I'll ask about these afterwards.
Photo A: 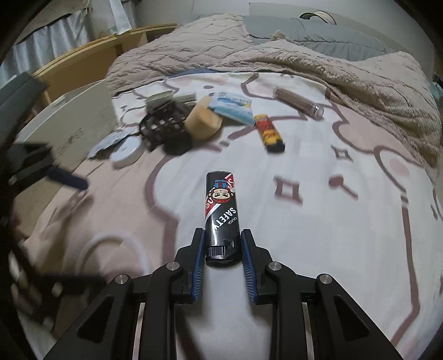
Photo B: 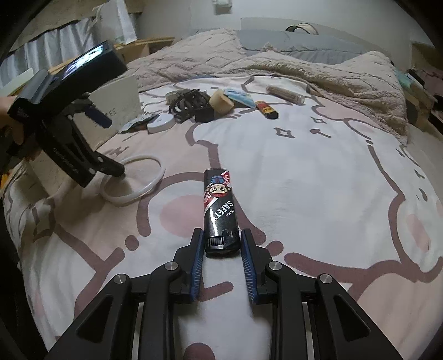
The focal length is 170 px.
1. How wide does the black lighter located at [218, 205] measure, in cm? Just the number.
2.3
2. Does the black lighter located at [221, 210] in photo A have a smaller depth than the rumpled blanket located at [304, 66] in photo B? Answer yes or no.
Yes
